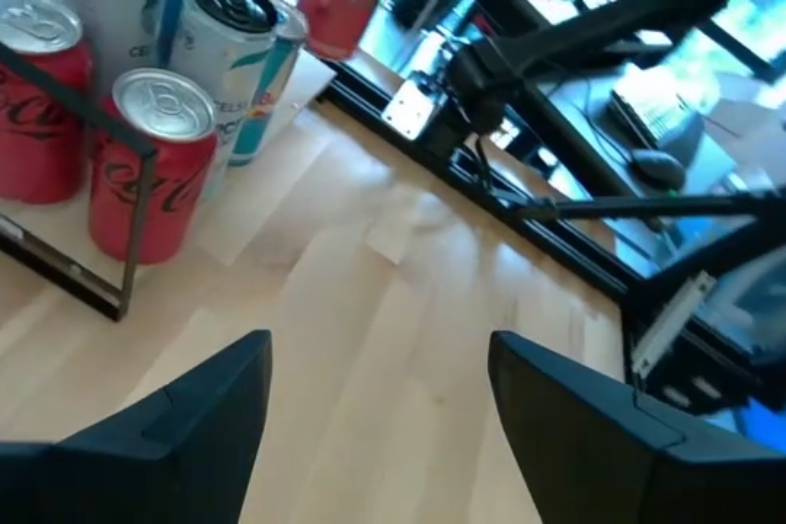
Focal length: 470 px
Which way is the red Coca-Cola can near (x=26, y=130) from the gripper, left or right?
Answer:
left
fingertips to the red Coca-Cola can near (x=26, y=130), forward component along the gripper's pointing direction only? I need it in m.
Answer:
0.175
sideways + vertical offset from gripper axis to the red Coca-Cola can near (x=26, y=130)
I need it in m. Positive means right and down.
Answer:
(-0.184, -0.038)
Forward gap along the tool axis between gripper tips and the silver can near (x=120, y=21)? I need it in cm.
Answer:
20.7
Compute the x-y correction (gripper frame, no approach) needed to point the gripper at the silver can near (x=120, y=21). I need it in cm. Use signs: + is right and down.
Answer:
(-13.7, -9.7)
